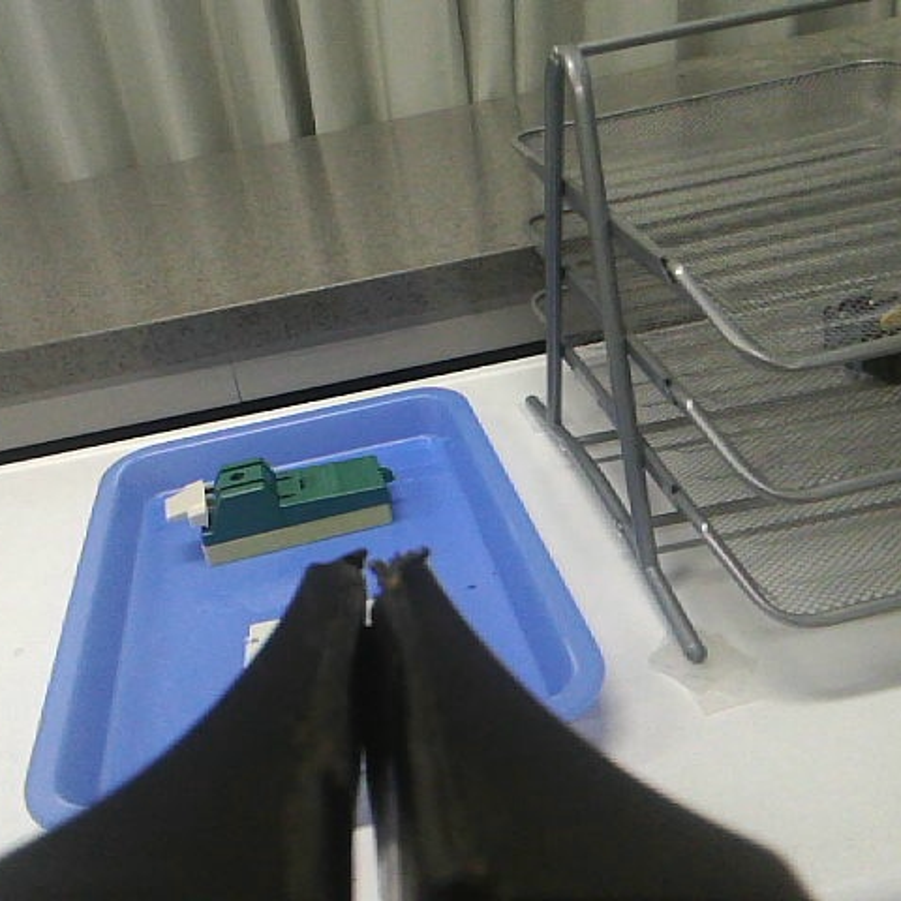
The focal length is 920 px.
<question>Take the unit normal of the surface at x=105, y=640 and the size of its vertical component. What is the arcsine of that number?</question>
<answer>~26 deg.</answer>
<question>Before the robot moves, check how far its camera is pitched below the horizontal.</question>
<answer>~32 deg.</answer>
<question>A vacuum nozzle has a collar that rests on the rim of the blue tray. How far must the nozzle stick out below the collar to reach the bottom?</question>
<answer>~2.8 cm.</answer>
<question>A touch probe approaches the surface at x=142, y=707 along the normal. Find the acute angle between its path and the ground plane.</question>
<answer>~87 deg.</answer>
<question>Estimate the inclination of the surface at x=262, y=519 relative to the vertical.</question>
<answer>~4 deg.</answer>
